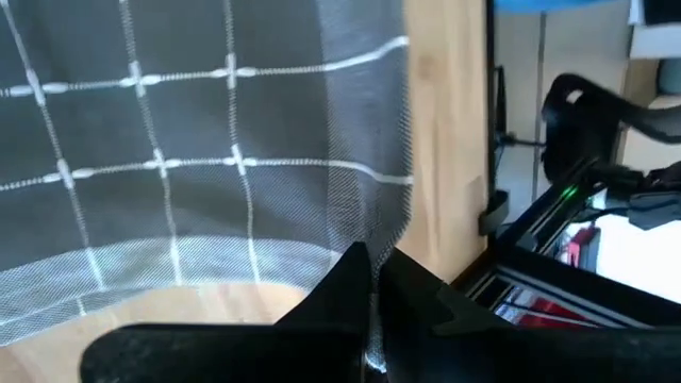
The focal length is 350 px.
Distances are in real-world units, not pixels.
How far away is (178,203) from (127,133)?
3.8cm

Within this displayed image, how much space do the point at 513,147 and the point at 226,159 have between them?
5.777ft

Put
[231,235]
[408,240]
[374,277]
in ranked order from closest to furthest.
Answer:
[374,277], [231,235], [408,240]

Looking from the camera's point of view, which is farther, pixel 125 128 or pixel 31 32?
pixel 125 128

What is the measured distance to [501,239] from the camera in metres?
0.395

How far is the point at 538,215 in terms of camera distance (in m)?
0.435

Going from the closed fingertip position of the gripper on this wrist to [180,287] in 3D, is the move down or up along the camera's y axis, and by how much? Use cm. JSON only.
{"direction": "down", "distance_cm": 2.8}

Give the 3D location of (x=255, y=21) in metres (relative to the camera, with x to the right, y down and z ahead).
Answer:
(-0.040, -0.080, 0.157)

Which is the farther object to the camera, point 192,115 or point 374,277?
point 192,115

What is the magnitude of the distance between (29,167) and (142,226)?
46 millimetres

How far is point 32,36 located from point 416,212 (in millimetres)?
252

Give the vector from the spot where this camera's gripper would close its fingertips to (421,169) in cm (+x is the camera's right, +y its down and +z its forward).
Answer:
(5.4, -4.0, 17.2)

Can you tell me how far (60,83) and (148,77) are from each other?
0.098 feet

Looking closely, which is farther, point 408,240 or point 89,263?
point 408,240

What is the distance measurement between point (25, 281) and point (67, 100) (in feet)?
0.237

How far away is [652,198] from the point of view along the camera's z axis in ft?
1.457

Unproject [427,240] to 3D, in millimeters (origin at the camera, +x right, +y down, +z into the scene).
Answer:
(76, 41, 312)

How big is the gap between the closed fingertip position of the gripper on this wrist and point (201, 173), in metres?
0.100

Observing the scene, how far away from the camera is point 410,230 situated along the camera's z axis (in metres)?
0.293

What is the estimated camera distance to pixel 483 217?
1.195ft

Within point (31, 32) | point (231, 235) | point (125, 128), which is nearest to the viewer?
point (31, 32)

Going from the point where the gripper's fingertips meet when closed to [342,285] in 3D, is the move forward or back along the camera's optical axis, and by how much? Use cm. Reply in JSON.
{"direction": "back", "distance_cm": 3.8}

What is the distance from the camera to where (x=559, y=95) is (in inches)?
45.70

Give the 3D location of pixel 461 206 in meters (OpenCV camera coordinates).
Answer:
(0.115, 0.011, 0.337)

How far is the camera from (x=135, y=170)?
14.9cm

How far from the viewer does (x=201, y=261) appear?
17.6 cm

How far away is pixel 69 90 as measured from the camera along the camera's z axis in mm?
129
